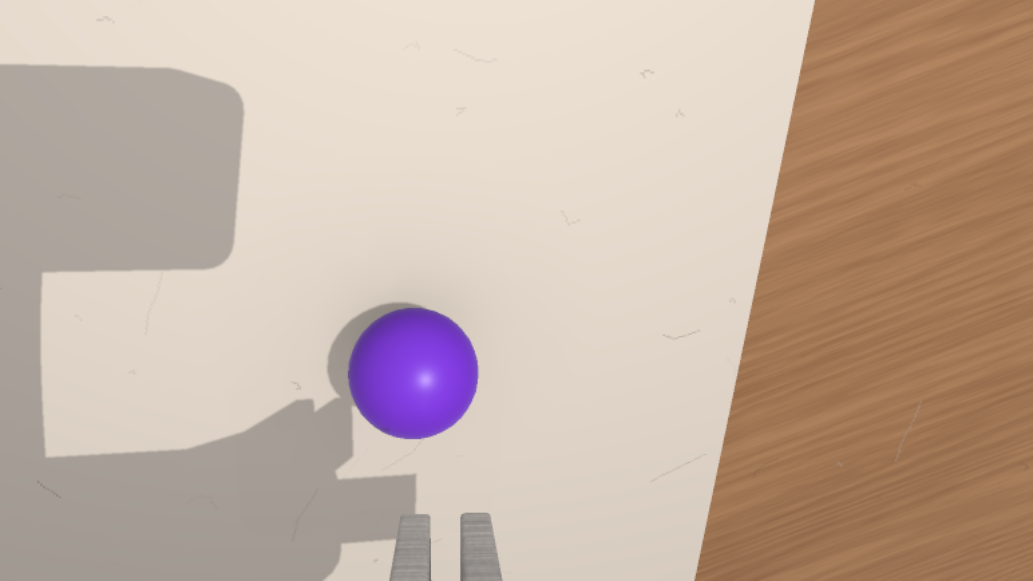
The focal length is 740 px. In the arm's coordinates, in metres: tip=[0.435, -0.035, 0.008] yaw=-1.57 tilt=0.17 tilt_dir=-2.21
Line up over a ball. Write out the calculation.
Ball: pixel (412, 374)
Where the gripper would land: (417, 400)
Error right in the image ≈ -0.001 m
Error up in the image ≈ 0.006 m
Image right, in the arm's axes = (cos(yaw), sin(yaw)) = (cos(-1.57), sin(-1.57)) = (0.001, -1.000)
Image up, in the arm's axes = (-sin(yaw), cos(yaw)) = (1.000, 0.001)
Move = error right × image right + error up × image up = -0.001 × (0.001, -1.000) + 0.006 × (1.000, 0.001) = (0.006, 0.001) m
New position = tip + move = (0.435, -0.035) + (0.006, 0.001) = (0.441, -0.034) m
Length of the move = √(0.006² + 0.001²) = 0.006 m
Lined up before the move (within 0.02 m)? 0.006 < 0.02, so yes
